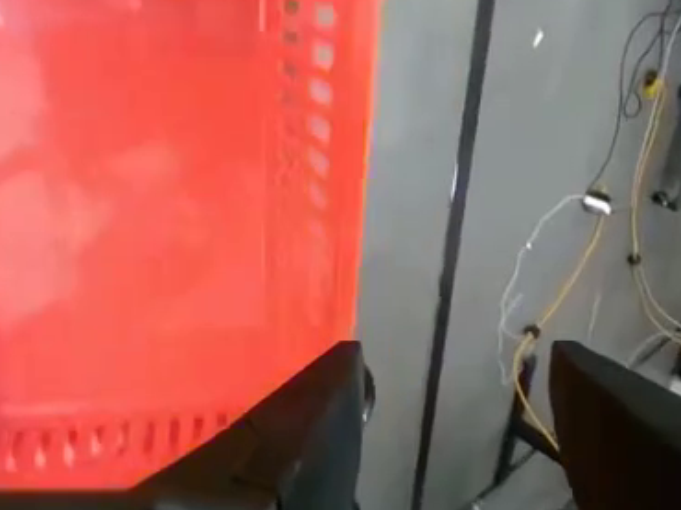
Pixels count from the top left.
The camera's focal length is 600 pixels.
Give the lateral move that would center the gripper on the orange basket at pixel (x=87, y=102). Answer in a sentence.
In the left-right direction, the orange basket is displaced from the claw by 0.097 m left.
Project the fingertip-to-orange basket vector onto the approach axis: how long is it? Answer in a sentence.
Along the tool axis, the orange basket sits beyond the tool tip by 0.077 m.
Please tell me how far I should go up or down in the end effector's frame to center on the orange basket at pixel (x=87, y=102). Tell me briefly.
The gripper should go 0.043 m up.
